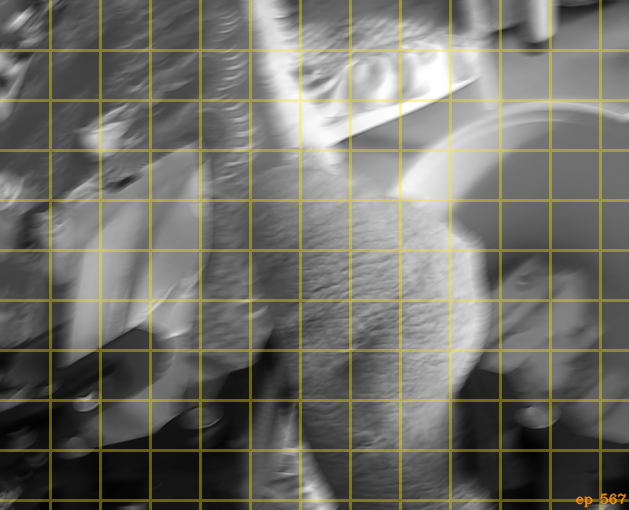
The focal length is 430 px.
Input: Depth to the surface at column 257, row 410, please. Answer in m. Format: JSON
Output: {"value_m": 0.083}
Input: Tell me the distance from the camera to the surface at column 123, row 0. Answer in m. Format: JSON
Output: {"value_m": 0.671}
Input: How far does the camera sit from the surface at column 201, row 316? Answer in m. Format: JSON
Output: {"value_m": 0.261}
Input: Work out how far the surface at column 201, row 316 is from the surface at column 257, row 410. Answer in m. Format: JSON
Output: {"value_m": 0.187}
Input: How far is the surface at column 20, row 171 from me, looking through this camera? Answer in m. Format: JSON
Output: {"value_m": 0.564}
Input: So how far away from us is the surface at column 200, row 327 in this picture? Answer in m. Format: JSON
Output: {"value_m": 0.258}
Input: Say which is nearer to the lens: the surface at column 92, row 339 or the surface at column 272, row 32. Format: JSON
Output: {"value": "surface at column 92, row 339"}
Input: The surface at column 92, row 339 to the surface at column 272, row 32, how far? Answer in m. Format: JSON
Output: {"value_m": 0.519}
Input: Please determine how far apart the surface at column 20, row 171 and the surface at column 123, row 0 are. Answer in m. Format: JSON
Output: {"value_m": 0.387}
